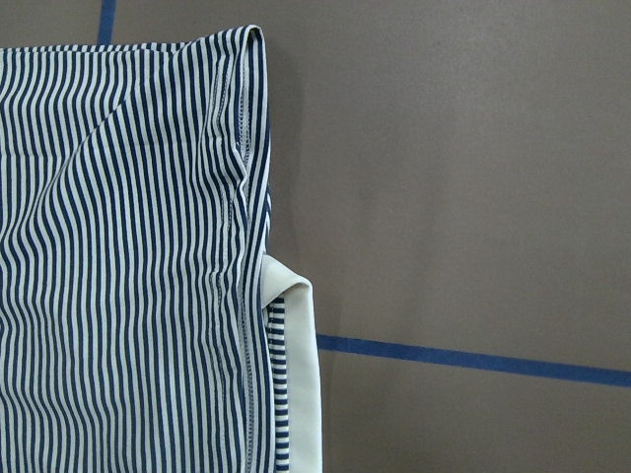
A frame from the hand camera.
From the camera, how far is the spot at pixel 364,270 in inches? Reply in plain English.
Looking through the camera, the spot at pixel 364,270 is about 12 inches away.

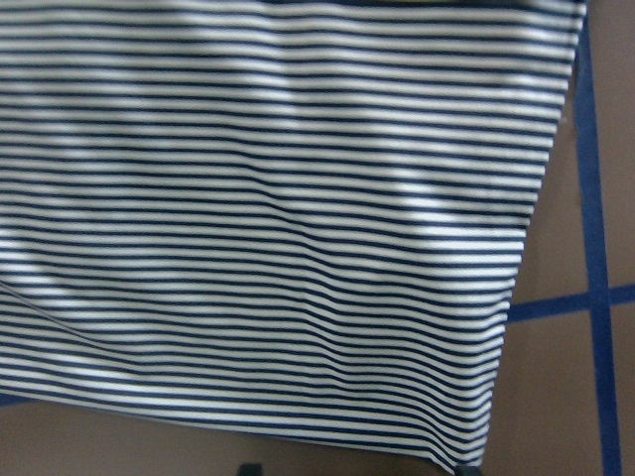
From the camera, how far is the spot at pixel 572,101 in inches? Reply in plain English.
Looking through the camera, the spot at pixel 572,101 is about 9 inches away.

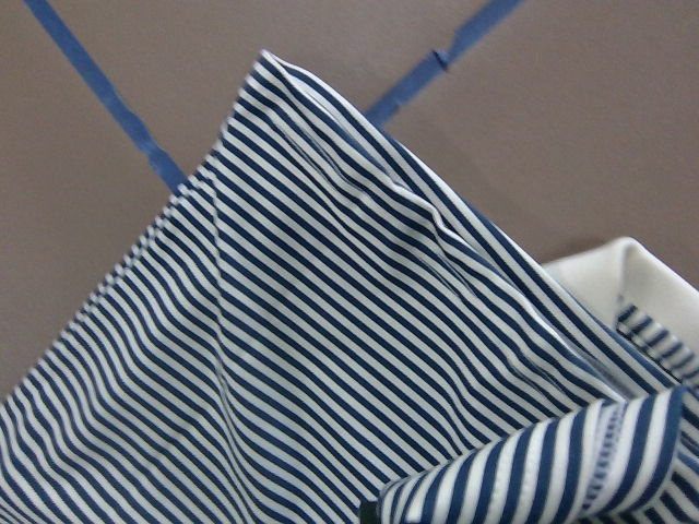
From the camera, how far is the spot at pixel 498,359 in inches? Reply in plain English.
Looking through the camera, the spot at pixel 498,359 is about 8 inches away.

